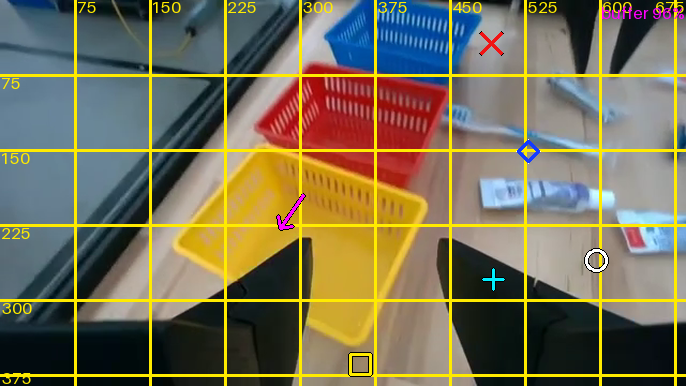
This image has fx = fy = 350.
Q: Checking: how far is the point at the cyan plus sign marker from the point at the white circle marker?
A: 25.8 cm
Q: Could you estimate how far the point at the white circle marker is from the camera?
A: 27.0 cm
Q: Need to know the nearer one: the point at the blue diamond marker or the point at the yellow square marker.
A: the point at the yellow square marker
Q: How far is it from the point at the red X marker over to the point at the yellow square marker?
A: 43.2 cm
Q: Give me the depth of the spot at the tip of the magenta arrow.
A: 31.1 cm
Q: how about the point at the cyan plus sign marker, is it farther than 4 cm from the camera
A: yes
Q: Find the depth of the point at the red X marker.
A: 46.1 cm
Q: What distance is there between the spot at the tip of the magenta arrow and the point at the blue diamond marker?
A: 25.4 cm
